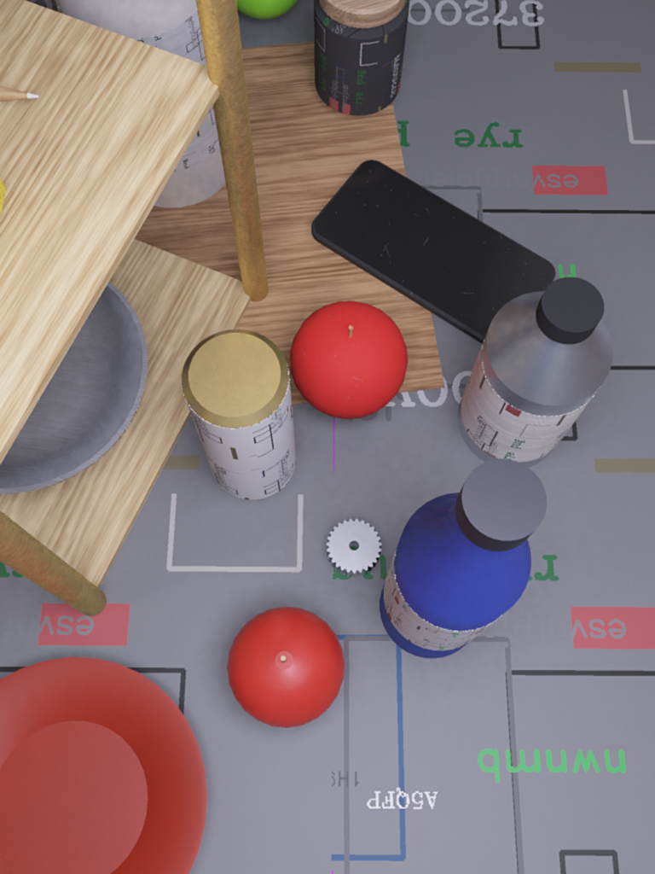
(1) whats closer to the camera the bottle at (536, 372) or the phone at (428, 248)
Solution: the bottle
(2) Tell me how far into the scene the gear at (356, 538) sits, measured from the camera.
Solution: 0.533m
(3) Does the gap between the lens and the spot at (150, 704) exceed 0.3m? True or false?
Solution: true
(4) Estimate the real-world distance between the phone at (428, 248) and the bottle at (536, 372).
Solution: 0.184m
